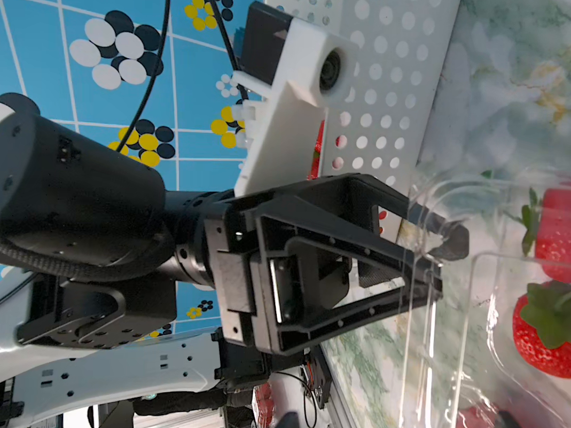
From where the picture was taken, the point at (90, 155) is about 203 millimetres away.
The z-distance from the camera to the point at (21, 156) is 186 millimetres.
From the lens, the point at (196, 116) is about 716 millimetres away.
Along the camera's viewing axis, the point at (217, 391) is 553 millimetres out.
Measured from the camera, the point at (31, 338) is 275 millimetres away.
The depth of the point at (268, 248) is 158 millimetres.
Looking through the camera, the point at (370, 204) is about 203 millimetres away.
